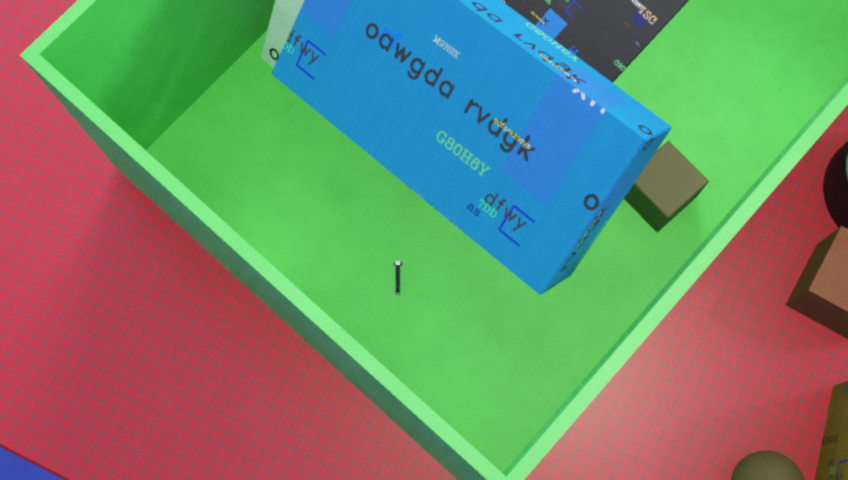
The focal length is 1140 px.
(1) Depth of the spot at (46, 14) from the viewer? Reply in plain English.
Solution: Relative to the camera, the spot at (46, 14) sits at a depth of 721mm.
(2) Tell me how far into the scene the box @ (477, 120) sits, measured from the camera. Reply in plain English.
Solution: The box @ (477, 120) sits 526mm from the camera.
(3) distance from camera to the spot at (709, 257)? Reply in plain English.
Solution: The spot at (709, 257) appears at a camera distance of 506mm.
